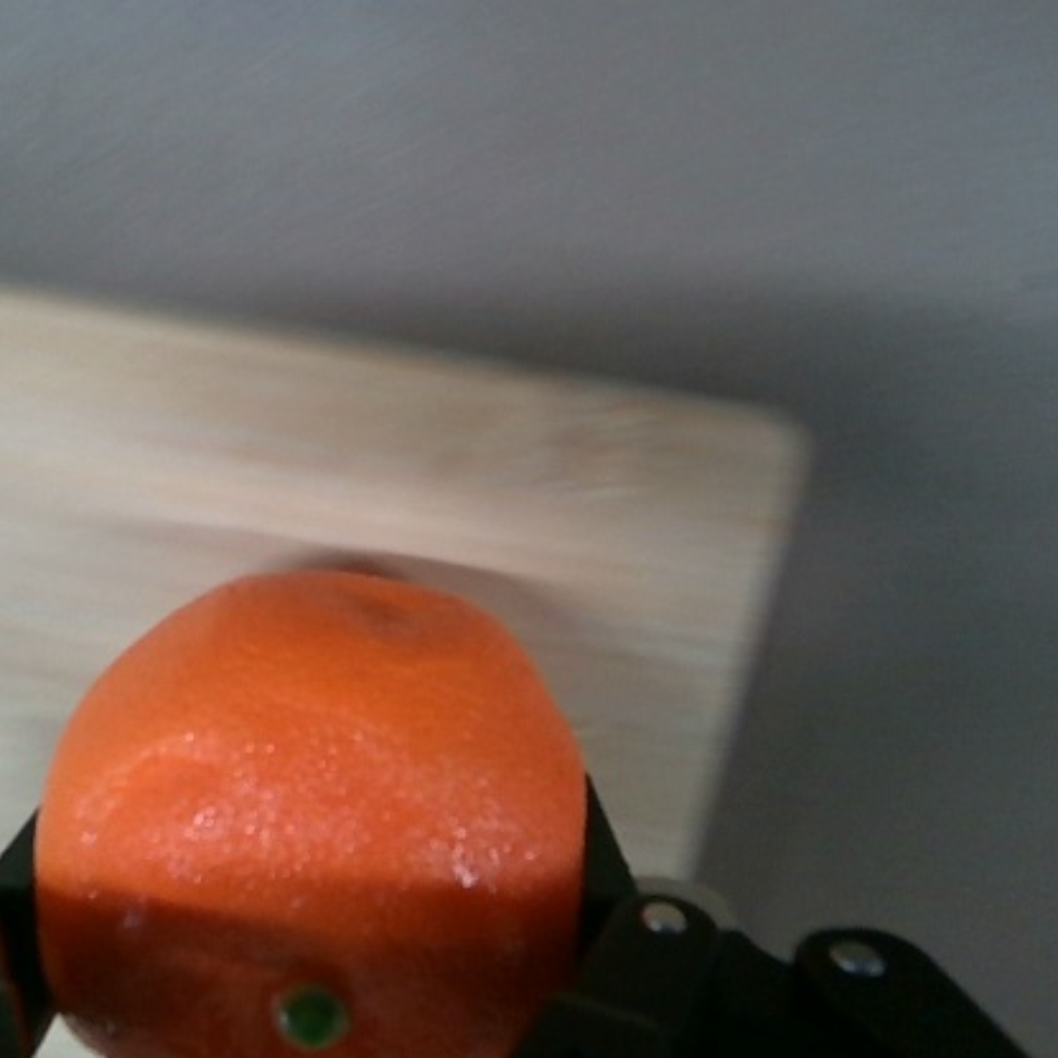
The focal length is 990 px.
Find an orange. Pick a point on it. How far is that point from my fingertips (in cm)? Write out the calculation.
Where the fingertips would meet: at (327, 846), depth: about 16.4 cm
Orange: at (311, 825), depth: about 10.8 cm
Forward = object depth - fingertip depth = 10.8 - 16.4 = -5.6 cm
Right of the fingertips: about 0.2 cm
Down from the fingertips: about -2.4 cm
Total distance = sqrt(forward^2 + right^2 + down^2) = sqrt((-5.6)^2 + 0.2^2 + (-2.4)^2) = 6.1 cm
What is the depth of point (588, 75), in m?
0.15
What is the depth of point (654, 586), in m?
0.16
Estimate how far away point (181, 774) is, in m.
0.11
